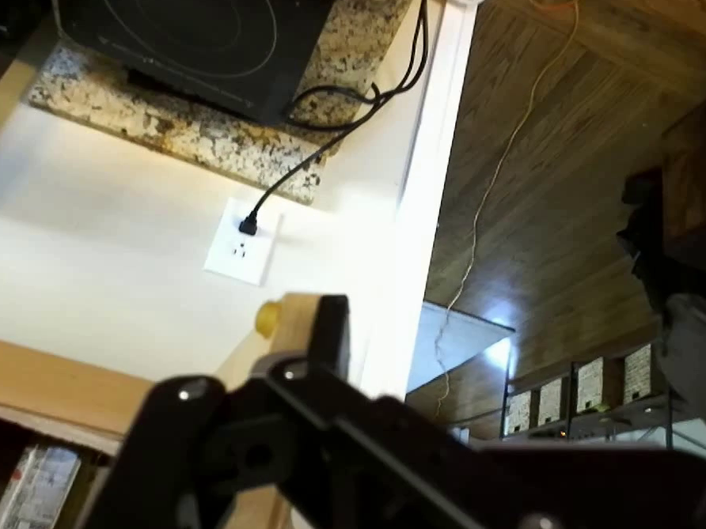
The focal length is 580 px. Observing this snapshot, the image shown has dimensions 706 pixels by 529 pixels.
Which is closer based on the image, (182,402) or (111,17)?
(182,402)

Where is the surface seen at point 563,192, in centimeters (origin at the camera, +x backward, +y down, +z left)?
(-240.2, -30.6, -89.2)

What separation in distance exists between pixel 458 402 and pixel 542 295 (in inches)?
57.09

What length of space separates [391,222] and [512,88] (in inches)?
49.75

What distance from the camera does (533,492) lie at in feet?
0.241

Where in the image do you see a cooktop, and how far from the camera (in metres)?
(189, 38), 0.721 metres

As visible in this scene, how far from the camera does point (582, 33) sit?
5.705 ft

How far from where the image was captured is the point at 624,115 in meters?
1.975

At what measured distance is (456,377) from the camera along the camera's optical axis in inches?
165.05

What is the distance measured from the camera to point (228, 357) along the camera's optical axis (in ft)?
2.630

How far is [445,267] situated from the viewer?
316.7 cm

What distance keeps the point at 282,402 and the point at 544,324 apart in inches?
142.85

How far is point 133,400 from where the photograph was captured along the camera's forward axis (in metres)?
0.449

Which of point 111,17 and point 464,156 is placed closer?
point 111,17

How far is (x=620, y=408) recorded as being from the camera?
2.718 m

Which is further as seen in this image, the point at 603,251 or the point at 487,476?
the point at 603,251

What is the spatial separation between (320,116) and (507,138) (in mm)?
1494

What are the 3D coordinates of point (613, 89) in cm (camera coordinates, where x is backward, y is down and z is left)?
(-189.3, -58.9, -87.4)
